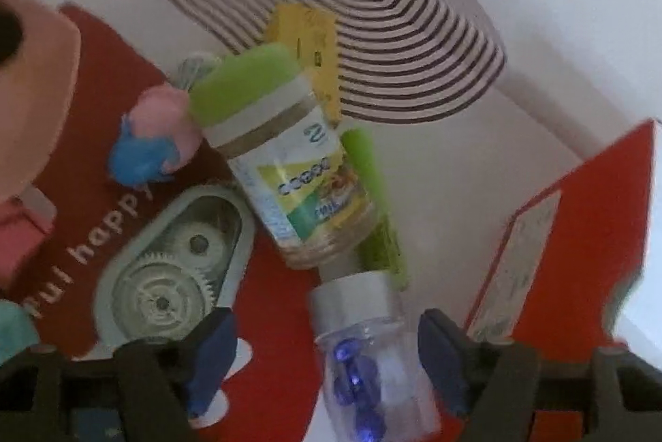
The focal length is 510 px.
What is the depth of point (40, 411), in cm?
6.4
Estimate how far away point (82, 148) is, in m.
0.20
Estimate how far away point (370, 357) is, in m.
0.18
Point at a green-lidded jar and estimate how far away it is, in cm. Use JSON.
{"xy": [255, 109], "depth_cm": 17.1}
